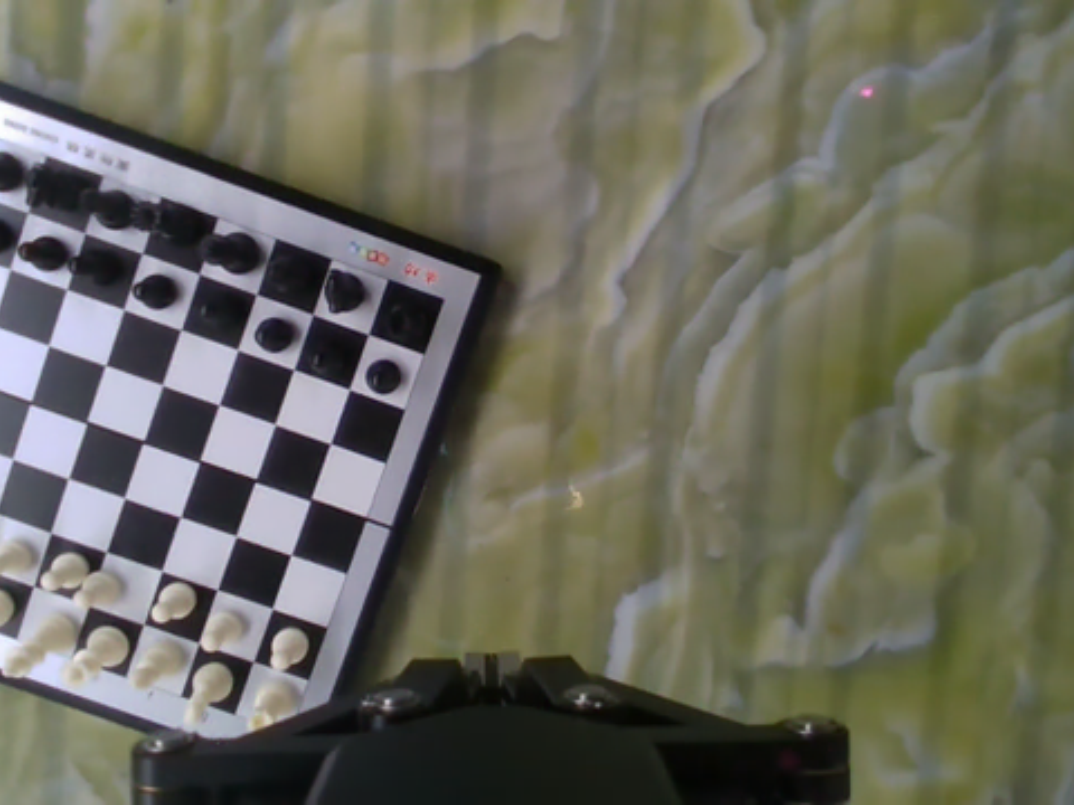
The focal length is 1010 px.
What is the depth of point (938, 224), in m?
0.39
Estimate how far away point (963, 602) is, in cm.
40.6
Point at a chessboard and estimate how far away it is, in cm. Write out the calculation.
Location: (180, 343)
Edges: (50, 697), (234, 171)
Apparent size = sqrt((234 - 50)^2 + (697 - 171)^2) = 557 px
True size ≈ 21.4 cm
Depth = focal length * true size / apparent size = 1010 * 21.4 / 557 = 38.8 cm
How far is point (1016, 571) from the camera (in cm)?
40.5
